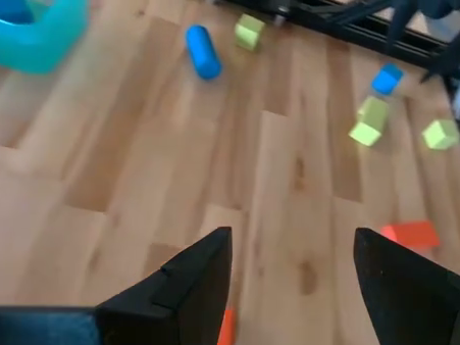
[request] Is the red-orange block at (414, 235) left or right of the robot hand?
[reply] The answer is right.
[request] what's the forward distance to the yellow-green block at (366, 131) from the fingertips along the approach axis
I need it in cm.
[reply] 33.1 cm.
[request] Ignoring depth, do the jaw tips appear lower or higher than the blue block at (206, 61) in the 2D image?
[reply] In the 2D image, the jaw tips appear lower than the blue block at (206, 61).
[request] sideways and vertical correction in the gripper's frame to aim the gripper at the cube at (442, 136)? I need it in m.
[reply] It's 0.234 m right and 0.036 m down in the gripper's frame.
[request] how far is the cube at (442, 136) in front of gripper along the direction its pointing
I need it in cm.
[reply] 36.5 cm in the pointing direction.
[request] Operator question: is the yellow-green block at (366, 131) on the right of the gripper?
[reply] yes
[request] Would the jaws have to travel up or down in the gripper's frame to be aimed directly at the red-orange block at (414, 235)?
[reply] Move the gripper down.
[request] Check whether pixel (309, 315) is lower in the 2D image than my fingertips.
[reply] Yes.
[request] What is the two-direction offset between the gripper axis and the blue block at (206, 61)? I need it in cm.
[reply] It's 8.6 cm left and 6.2 cm up.
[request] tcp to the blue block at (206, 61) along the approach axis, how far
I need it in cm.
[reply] Something like 32.6 cm.
